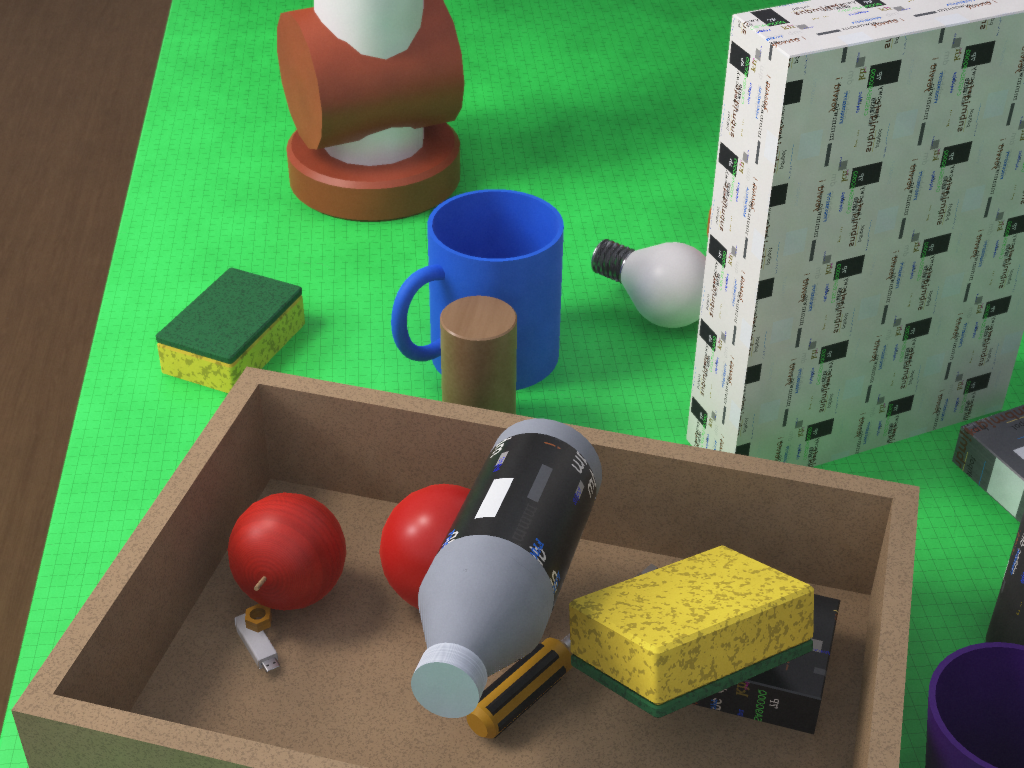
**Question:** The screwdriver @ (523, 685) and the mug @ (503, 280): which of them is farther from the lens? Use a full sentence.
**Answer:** Comparing the screwdriver @ (523, 685) with the mug @ (503, 280), the object at greater depth is the mug.

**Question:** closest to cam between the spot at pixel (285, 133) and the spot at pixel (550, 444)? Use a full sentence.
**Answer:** Between the spot at pixel (285, 133) and the spot at pixel (550, 444), the one more in the foreground is the spot at pixel (550, 444).

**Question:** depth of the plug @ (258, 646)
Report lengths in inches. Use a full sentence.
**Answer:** The depth of the plug @ (258, 646) is 29.9 in.

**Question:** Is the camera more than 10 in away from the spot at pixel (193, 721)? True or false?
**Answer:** True

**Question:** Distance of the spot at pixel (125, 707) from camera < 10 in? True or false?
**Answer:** False

